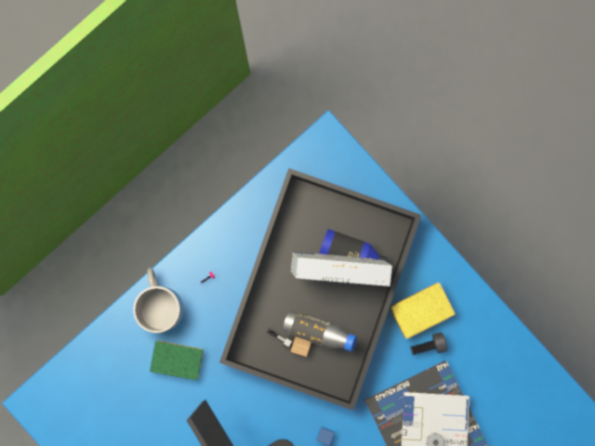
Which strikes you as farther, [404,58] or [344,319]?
[404,58]

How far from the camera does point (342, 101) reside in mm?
3123

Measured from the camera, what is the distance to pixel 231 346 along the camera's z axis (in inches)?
89.97

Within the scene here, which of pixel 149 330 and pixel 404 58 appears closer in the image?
pixel 149 330

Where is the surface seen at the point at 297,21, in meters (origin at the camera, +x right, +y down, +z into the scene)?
(0.001, -0.521, 3.134)

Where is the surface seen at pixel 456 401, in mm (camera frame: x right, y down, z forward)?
(297, 333, 2252)

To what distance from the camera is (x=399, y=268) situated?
2222 mm

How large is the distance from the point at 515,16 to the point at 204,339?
1.36m

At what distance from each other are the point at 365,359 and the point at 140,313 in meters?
0.43

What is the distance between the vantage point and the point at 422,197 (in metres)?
3.11

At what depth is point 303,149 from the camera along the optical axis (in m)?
2.31

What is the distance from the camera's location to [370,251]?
2.25 metres

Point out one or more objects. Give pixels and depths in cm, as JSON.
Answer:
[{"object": "bolt", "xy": [431, 345], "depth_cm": 226.4}]

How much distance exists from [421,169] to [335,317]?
918 millimetres

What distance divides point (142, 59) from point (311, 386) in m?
0.68

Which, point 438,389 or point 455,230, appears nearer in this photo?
point 438,389

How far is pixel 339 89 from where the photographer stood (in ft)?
10.25

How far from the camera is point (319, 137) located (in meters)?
2.31
